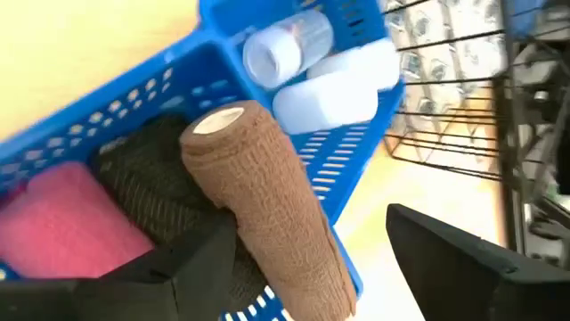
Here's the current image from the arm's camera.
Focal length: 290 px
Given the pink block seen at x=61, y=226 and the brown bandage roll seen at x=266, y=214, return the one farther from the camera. I think the pink block.
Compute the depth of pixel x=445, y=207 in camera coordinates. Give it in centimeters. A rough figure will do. It's roughly 40 cm from the lens.
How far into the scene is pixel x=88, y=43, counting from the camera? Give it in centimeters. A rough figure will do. Somewhere near 15 cm.
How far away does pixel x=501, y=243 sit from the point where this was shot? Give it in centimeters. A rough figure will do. Roughly 58 cm.
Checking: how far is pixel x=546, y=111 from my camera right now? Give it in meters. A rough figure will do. 0.49 m.
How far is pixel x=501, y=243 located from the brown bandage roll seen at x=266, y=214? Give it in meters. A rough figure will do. The distance is about 0.66 m.
